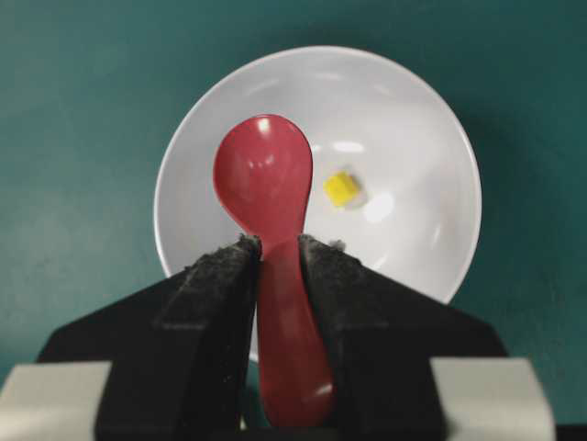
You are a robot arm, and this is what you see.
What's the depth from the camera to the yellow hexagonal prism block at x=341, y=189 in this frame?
The depth is 317 mm.
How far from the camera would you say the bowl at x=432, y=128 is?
About 274 mm from the camera.
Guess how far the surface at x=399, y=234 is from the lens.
Depth: 307 mm.
